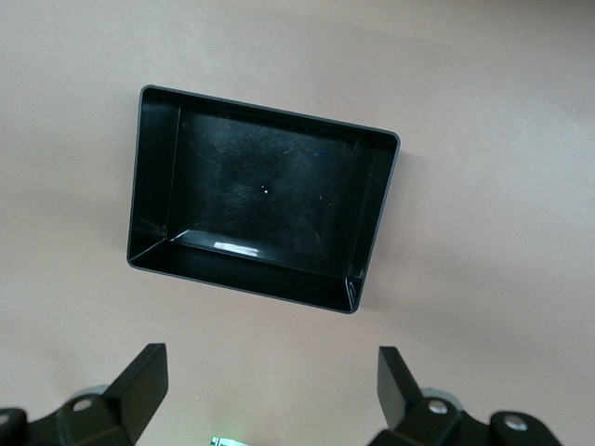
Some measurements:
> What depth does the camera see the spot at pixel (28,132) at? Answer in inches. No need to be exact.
22 in.
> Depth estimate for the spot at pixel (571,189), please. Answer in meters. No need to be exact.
0.52 m.
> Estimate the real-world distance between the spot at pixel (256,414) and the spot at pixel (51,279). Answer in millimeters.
434 mm.
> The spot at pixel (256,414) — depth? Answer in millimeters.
651 mm.
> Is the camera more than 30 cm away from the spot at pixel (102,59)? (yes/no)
Yes.
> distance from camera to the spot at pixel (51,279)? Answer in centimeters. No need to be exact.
62 cm.
